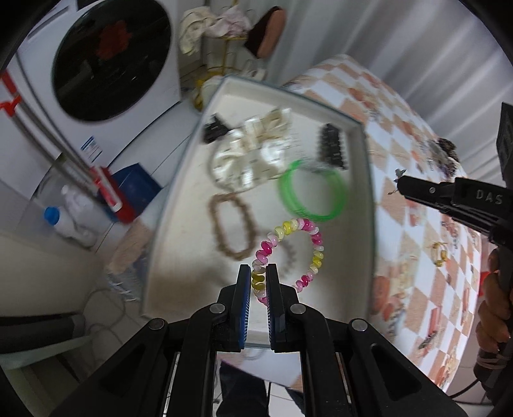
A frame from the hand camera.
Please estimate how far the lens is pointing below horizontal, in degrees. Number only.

67

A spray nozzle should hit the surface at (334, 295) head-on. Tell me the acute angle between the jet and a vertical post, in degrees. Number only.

1

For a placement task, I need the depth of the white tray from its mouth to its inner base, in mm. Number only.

25

